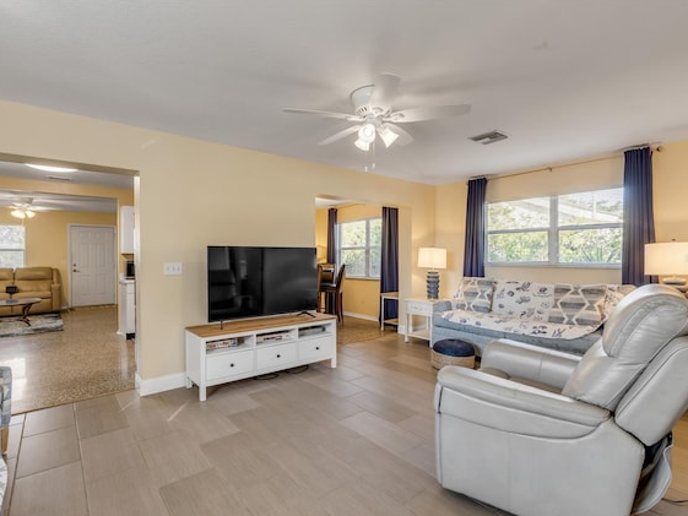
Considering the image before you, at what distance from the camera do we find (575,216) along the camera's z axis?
4538mm

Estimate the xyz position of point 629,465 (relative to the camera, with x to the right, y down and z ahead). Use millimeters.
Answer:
(1163, 845, 1453)

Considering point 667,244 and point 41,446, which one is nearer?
point 41,446

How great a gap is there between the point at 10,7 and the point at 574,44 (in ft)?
9.60

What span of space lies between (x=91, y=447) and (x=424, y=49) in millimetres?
3306

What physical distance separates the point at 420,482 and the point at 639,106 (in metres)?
3.26

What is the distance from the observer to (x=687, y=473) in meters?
2.13

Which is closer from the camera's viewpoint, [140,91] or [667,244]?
[140,91]

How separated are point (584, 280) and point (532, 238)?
2.69 feet

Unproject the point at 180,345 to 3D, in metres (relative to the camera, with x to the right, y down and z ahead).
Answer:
(-1.64, 0.87, 3.46)

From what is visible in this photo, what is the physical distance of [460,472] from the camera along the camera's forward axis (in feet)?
5.93

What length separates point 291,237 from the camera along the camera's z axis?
423 cm

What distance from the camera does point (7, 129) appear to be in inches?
103

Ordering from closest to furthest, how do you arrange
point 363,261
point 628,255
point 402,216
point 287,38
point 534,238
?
point 287,38
point 628,255
point 534,238
point 402,216
point 363,261

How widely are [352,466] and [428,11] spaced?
2.55 metres

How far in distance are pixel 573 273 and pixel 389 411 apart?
127 inches

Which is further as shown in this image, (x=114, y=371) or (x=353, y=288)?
(x=353, y=288)

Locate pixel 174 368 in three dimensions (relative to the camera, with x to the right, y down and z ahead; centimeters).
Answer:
(-168, 109, 343)

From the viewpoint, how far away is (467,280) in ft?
16.3

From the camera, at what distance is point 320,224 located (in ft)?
27.4

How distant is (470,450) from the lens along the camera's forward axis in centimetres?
178

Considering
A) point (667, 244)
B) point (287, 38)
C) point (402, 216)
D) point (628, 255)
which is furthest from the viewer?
point (402, 216)

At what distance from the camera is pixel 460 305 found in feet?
15.6
